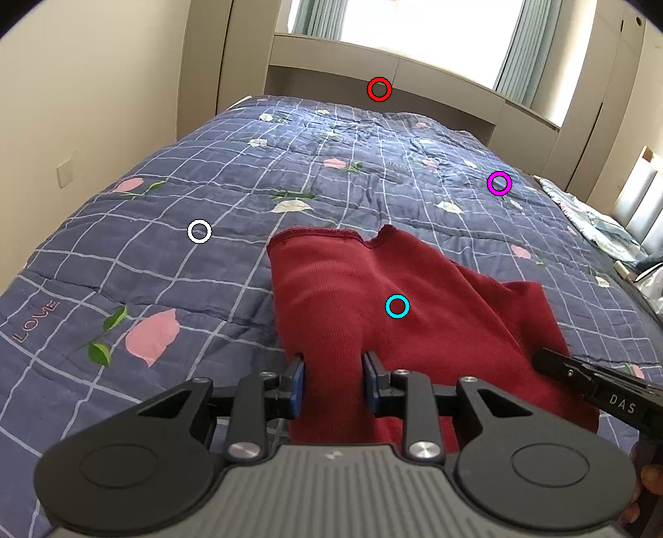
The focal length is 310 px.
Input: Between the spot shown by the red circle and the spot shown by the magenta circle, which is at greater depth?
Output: the spot shown by the red circle
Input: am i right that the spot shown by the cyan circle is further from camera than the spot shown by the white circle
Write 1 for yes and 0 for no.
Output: 0
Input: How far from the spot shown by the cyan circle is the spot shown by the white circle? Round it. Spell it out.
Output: twenty-two centimetres
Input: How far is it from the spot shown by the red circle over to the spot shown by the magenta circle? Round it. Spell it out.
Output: one hundred twenty-one centimetres
